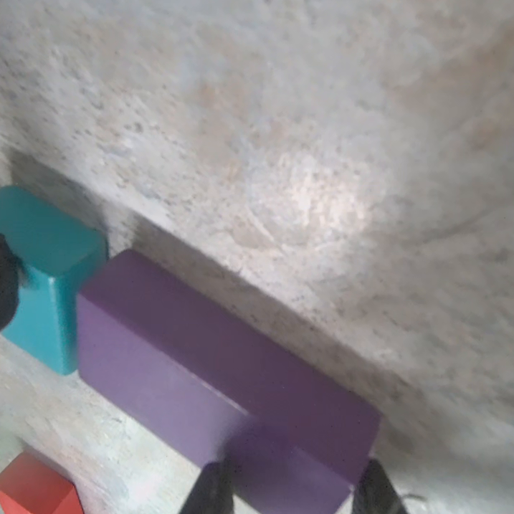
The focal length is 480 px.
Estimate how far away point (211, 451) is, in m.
0.096
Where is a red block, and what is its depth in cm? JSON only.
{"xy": [36, 495], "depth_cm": 18.5}
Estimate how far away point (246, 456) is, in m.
0.091
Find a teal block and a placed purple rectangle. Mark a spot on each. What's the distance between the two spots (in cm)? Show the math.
Teal block: at (60, 250), depth ≈ 10.2 cm
Placed purple rectangle: at (184, 367), depth ≈ 8.9 cm
Offset in the image plane ≈ 3.4 cm
Depth offset = 10.2 − 8.9 = 1.3 cm
Distance = √(offset in the image plane² + depth offset²) = √(3.4² + 1.3²) = 3.6 cm
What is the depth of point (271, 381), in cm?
9.0
